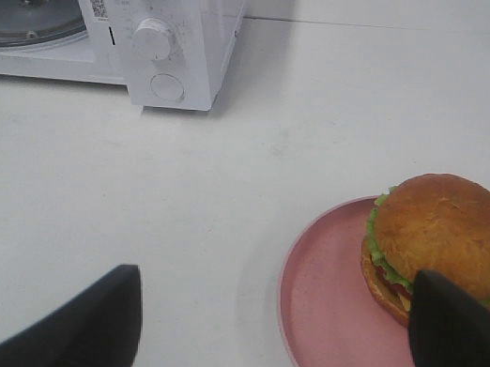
Is the button seen at x=166, y=87 small enough across to fit a 0.02 m opening? Return a boolean. Answer: False
distance camera the timer knob seen at x=154, y=40
Roughly is fine. Answer: Roughly 0.45 m.
How far does the button seen at x=166, y=87 lie from the point of view of this shot? Roughly is fine. Answer: Roughly 0.52 m.
